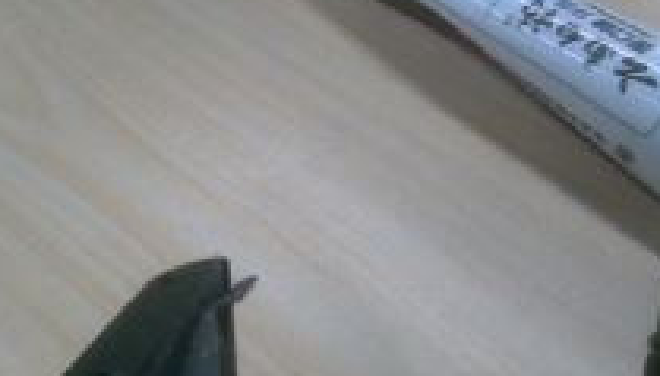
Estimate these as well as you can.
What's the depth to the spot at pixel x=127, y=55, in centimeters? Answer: 20.5
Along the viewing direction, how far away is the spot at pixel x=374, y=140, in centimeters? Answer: 17.6
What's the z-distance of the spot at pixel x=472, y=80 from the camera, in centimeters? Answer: 18.2
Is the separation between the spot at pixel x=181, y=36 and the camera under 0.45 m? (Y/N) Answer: Y
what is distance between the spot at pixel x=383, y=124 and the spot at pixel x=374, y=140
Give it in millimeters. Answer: 6
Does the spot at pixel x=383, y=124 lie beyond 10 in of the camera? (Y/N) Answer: N
